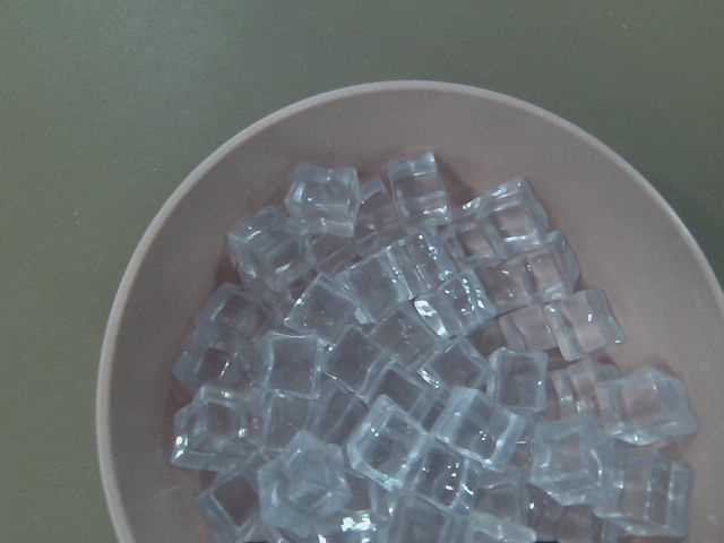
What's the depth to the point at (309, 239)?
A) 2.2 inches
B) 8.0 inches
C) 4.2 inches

B) 8.0 inches

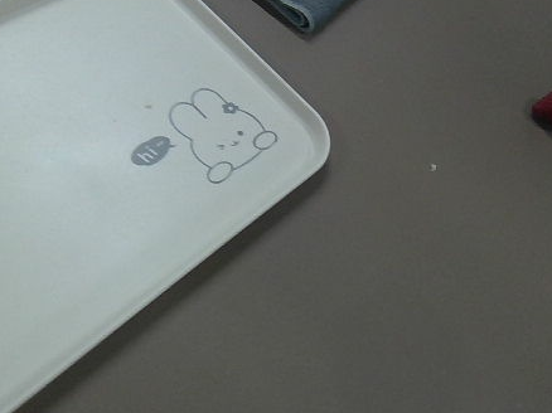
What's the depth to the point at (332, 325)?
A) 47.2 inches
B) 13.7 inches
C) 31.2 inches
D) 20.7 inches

B) 13.7 inches

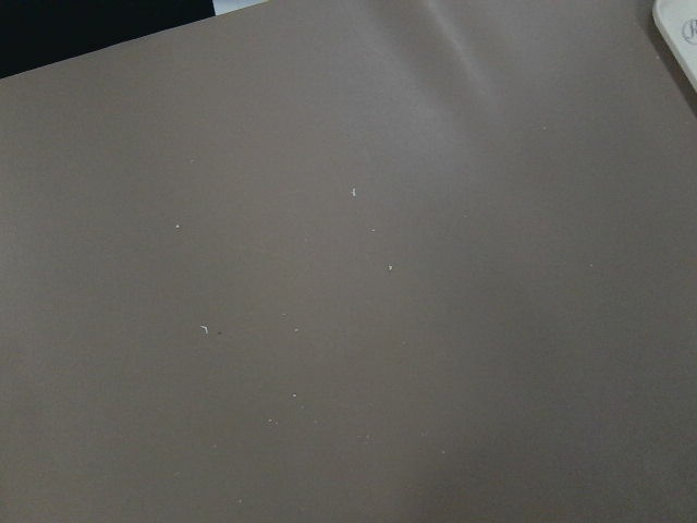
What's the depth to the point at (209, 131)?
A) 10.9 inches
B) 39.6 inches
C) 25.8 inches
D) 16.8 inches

D) 16.8 inches

